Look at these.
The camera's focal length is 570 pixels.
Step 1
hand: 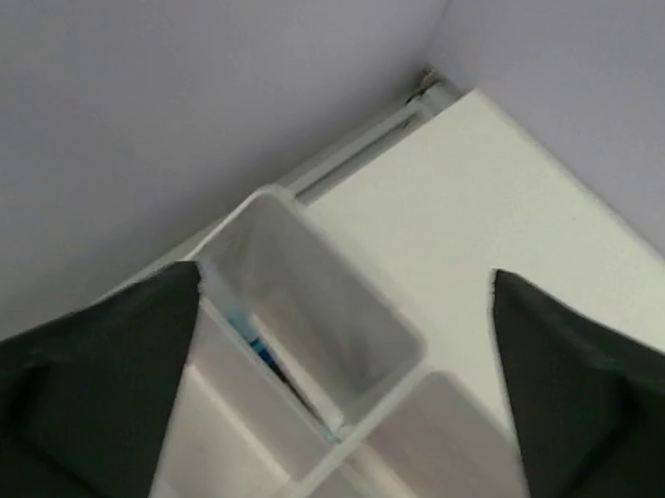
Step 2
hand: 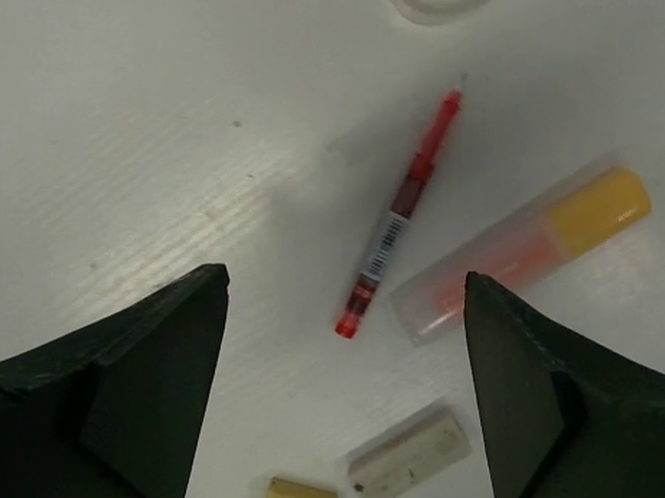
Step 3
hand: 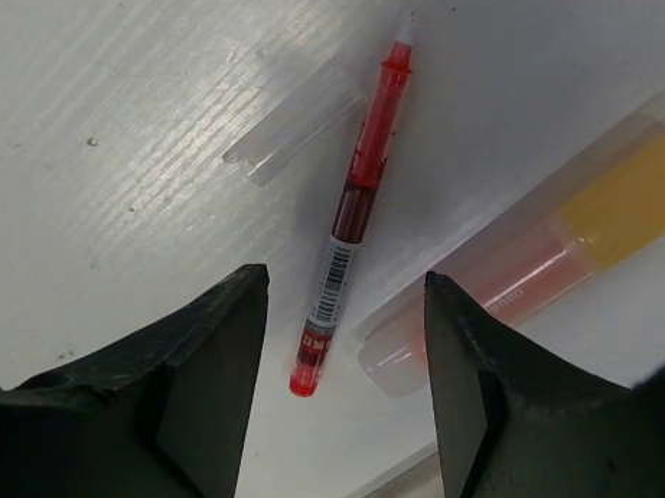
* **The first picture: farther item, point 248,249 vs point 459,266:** point 459,266
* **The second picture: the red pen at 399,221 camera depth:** 23.9 cm
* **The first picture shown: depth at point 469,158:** 44.3 cm
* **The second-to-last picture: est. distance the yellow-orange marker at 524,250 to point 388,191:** 6.3 cm
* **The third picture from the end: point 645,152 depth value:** 39.5 cm
